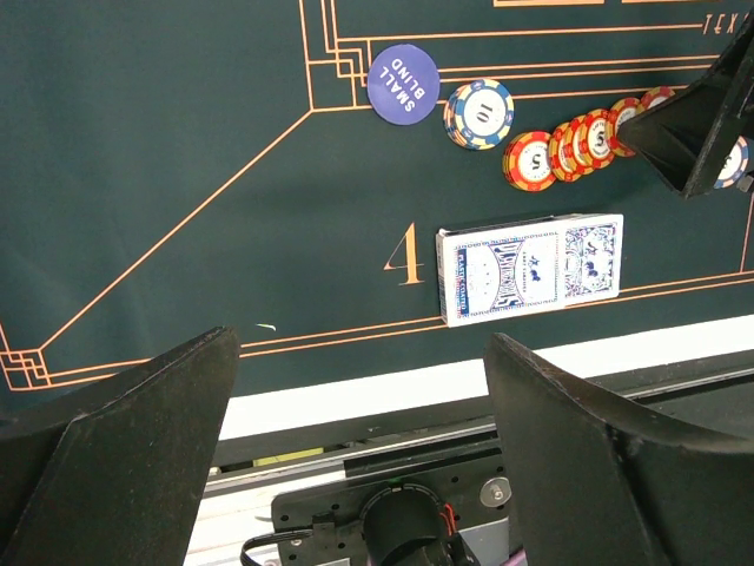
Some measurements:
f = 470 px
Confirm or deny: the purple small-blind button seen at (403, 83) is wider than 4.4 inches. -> No
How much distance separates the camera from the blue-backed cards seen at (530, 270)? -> ~13.0 inches
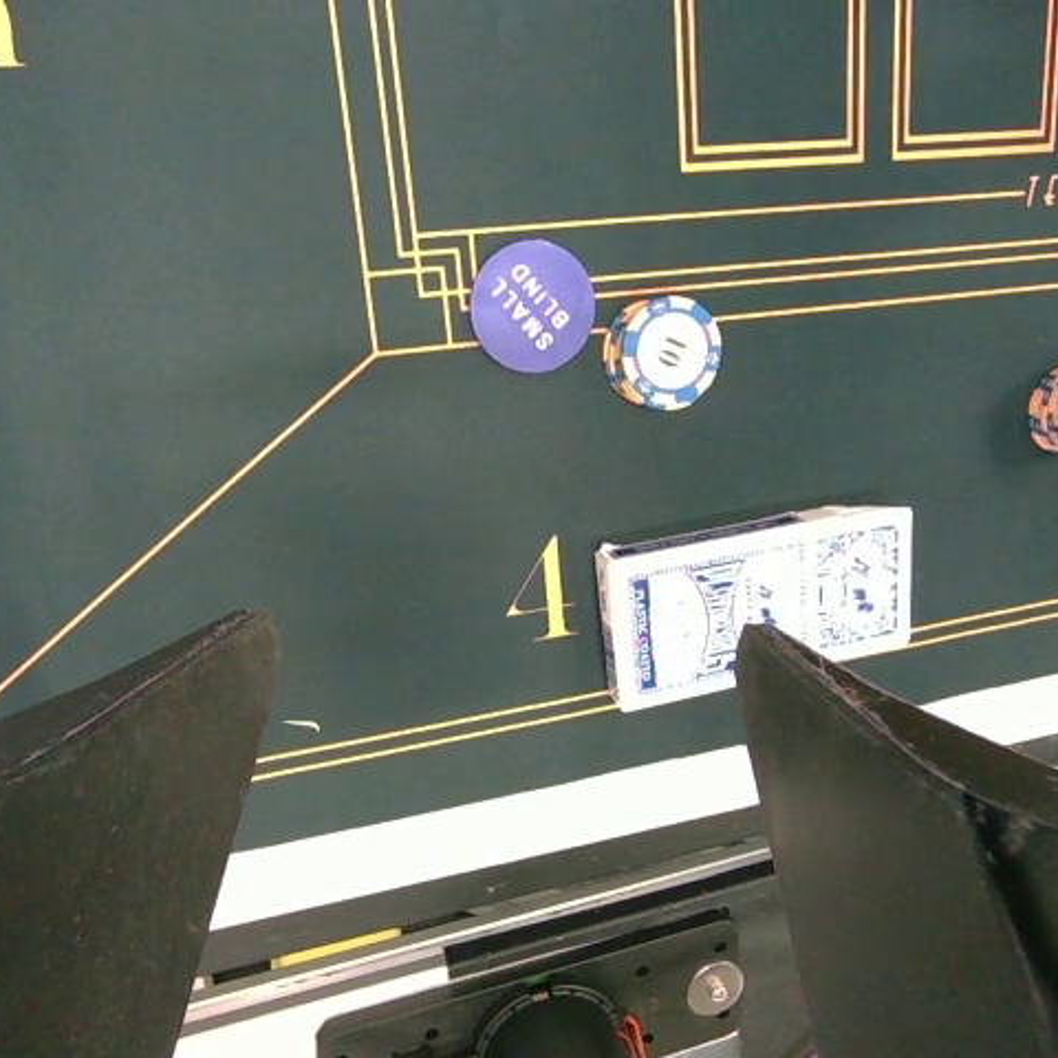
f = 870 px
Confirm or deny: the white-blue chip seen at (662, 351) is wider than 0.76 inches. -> Yes
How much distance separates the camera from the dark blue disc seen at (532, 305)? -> ~12.7 inches
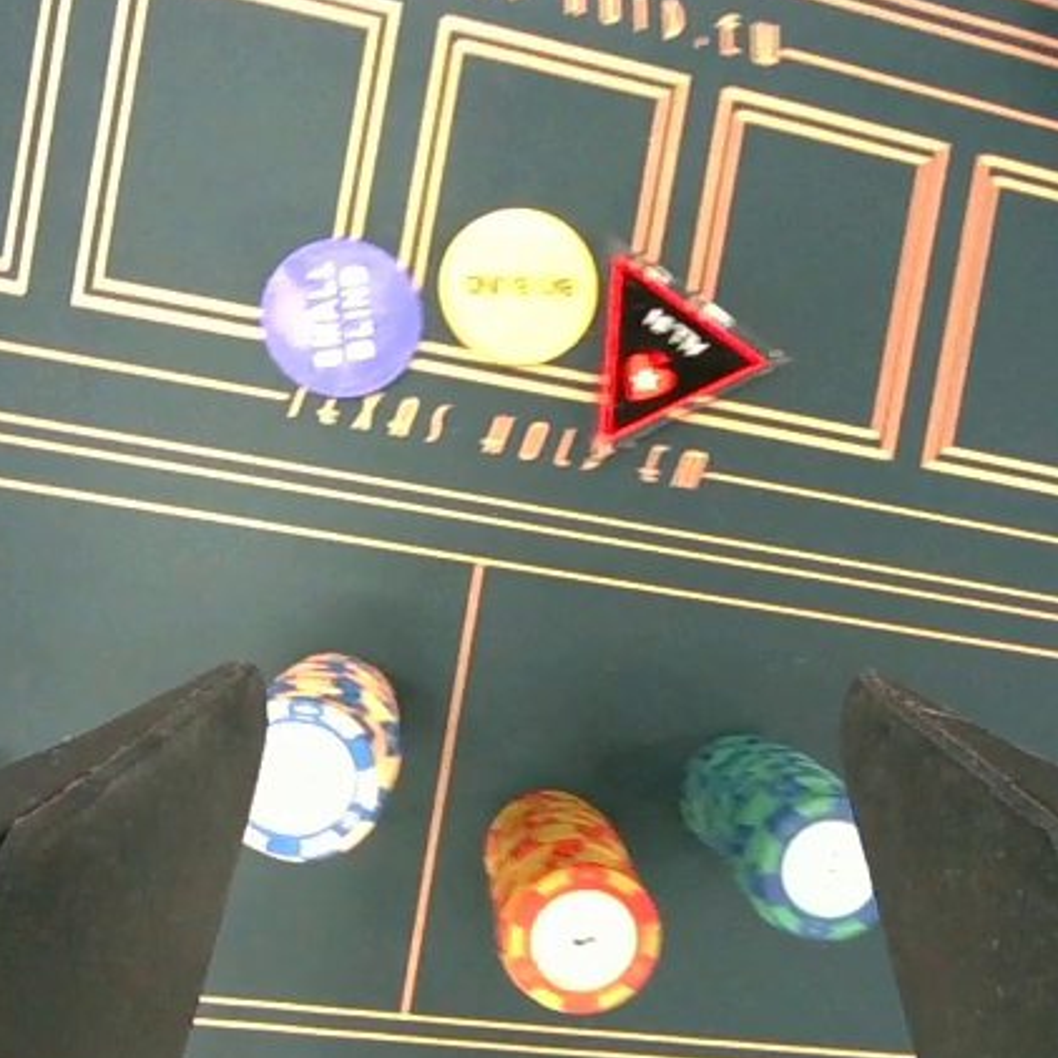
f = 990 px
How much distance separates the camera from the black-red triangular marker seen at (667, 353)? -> ~12.3 inches
